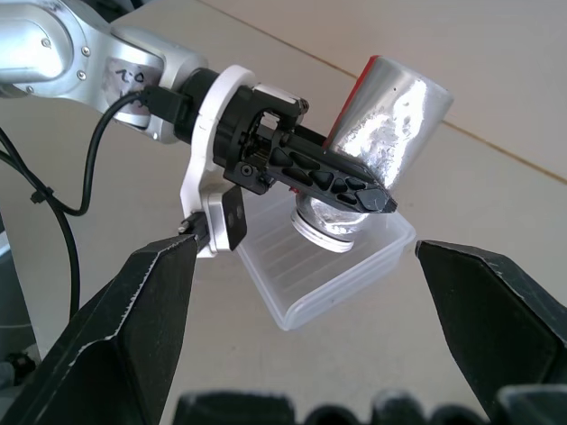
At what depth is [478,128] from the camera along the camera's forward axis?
13.20 inches

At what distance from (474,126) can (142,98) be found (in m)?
0.296

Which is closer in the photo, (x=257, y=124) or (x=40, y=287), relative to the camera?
(x=257, y=124)

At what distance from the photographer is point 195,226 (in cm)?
19.5

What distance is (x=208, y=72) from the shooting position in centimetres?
20.5

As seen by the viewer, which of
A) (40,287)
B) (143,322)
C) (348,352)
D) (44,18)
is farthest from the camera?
(40,287)

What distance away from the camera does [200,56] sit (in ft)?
0.691

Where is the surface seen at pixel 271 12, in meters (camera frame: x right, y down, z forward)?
(-0.018, -0.309, 0.545)

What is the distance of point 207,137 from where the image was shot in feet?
0.630

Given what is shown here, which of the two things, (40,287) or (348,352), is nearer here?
(348,352)

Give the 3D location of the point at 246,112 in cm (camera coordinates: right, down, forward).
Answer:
(-2.0, -5.3, 19.0)

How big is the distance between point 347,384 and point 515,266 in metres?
0.184

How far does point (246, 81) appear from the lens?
20.0cm

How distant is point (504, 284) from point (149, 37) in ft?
0.703

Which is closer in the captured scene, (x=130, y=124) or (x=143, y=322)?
(x=143, y=322)

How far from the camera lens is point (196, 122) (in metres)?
0.195

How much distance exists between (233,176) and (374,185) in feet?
0.247

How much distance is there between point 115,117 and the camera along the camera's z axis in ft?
0.691

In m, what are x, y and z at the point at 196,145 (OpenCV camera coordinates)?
(-0.048, -0.037, 0.197)

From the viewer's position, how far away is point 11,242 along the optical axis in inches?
13.57

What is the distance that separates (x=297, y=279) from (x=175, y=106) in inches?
5.84

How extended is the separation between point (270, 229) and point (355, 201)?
0.125 m

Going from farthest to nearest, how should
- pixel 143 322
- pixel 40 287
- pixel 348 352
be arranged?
1. pixel 40 287
2. pixel 348 352
3. pixel 143 322
